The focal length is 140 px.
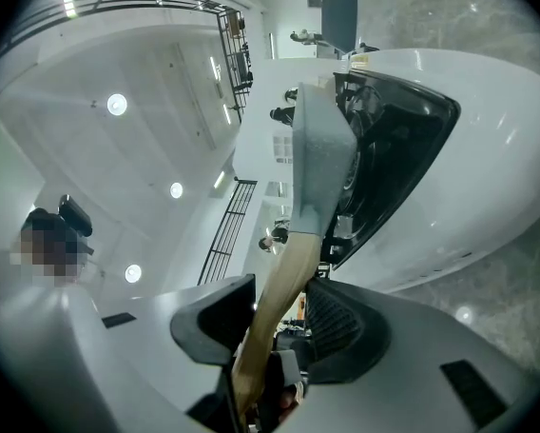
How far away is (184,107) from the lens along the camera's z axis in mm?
4064

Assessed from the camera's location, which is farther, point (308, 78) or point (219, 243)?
point (219, 243)

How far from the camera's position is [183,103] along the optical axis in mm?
3968

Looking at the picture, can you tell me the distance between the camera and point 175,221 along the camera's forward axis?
177.06 inches

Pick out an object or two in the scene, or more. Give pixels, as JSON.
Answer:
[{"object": "handle", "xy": [281, 286]}]

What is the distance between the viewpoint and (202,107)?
15.331 ft

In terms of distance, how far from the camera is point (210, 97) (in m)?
4.877

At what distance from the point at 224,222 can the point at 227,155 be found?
3512 millimetres

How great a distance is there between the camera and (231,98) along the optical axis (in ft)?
17.993

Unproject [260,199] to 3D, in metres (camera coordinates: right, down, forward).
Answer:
(-0.326, -0.551, 4.627)

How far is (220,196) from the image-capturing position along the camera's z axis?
5318 millimetres

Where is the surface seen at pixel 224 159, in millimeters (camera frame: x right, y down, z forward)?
(-2092, -2583, 6159)

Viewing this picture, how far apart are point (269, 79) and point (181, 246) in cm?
508.0

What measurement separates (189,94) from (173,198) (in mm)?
3972

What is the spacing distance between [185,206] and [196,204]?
0.440m

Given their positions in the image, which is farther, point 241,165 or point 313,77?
point 241,165

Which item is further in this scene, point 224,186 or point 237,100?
point 224,186

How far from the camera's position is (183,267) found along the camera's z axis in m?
3.800
